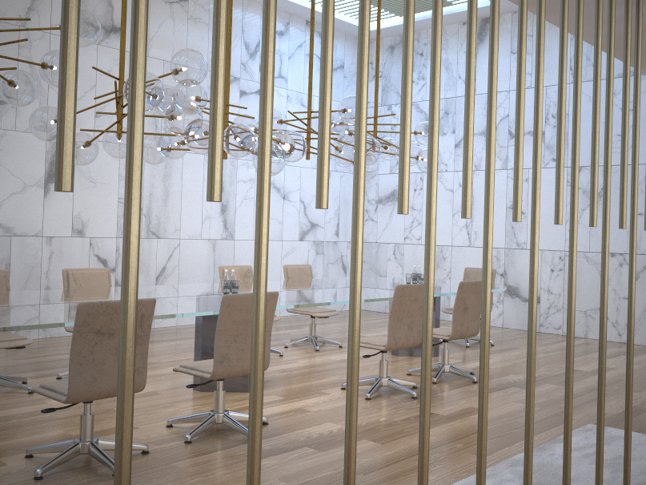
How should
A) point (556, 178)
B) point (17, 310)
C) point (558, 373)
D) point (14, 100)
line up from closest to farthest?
point (556, 178) < point (17, 310) < point (14, 100) < point (558, 373)

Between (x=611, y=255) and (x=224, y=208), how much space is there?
18.8ft

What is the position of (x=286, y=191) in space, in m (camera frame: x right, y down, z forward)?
(-0.60, -0.84, 11.79)

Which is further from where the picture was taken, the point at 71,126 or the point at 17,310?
the point at 17,310

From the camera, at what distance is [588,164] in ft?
33.4

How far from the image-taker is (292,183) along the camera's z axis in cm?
1188

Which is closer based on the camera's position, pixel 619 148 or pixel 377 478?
pixel 377 478

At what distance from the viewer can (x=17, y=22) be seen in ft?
28.0

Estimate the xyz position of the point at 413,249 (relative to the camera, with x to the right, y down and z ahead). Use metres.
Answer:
(1.58, 0.13, 12.36)

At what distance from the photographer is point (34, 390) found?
4318mm

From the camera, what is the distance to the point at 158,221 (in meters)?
10.0

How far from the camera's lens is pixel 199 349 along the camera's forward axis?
6276 millimetres

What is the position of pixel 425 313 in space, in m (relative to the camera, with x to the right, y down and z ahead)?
(0.22, 0.15, 1.52)

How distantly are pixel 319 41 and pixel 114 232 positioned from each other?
506 centimetres

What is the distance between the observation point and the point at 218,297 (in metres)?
6.08

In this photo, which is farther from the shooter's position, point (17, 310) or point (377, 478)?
point (17, 310)

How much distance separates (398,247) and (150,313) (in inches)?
339

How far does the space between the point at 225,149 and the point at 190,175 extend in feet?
15.5

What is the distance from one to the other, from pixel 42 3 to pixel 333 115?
3855 mm

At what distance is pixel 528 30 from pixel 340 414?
25.1 ft

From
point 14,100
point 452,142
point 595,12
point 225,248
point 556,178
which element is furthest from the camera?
point 452,142

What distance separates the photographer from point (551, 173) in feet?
34.7

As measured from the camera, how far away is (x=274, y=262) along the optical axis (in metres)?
11.6
